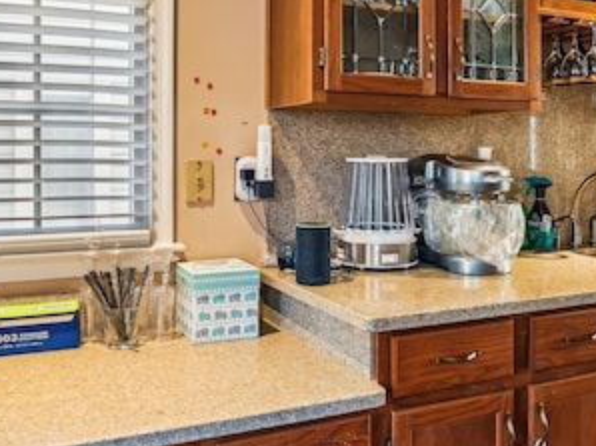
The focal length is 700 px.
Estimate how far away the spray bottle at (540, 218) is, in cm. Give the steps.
Endpoints: (541, 176), (540, 251)
Physical span ≈ 27.4 cm
Span in the image = √((541 - 540)² + (251 - 176)²) = 75 px
Distance = focal length · physical span / span in the image = 700 · 27.4 / 75 = 255.7 cm
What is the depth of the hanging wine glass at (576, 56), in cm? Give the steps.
Endpoints: (572, 31), (577, 82)
Physical span ≈ 17.5 cm
Span in the image = √((577 - 572)² + (82 - 31)²) = 51 px
Distance = focal length · physical span / span in the image = 700 · 17.5 / 51 = 240.2 cm
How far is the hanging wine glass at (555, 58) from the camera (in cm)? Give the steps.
Endpoints: (553, 34), (554, 84)
Physical span ≈ 18.3 cm
Span in the image = √((554 - 553)² + (84 - 34)²) = 50 px
Distance = focal length · physical span / span in the image = 700 · 18.3 / 50 = 256.2 cm
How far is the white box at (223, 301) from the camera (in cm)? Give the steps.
Endpoints: (218, 258), (218, 341)
Physical span ≈ 21.4 cm
Span in the image = 341 - 258 = 83 px
Distance = focal length · physical span / span in the image = 700 · 21.4 / 83 = 180.5 cm
